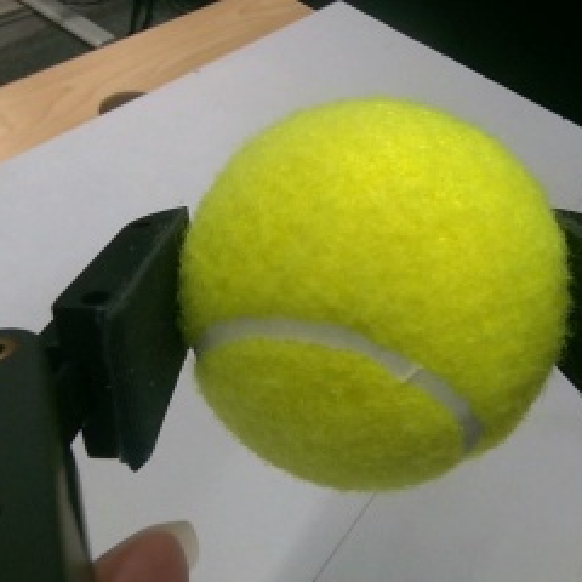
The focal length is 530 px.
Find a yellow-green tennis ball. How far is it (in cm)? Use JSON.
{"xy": [372, 299], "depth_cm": 6.0}
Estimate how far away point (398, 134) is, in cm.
6.6
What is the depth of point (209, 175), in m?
0.350
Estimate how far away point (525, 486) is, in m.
0.255
